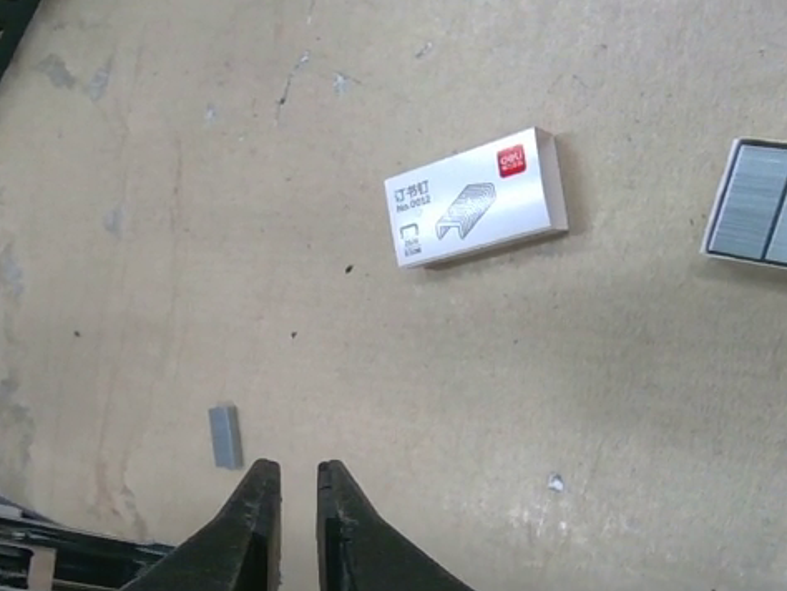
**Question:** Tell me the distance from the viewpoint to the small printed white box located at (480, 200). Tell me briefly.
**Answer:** 22.3 centimetres.

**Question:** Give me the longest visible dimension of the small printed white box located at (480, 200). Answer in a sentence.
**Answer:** It measures roughly 5.5 centimetres.

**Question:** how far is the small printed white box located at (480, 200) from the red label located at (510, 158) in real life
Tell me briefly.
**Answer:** Around 1.5 centimetres, point to point.

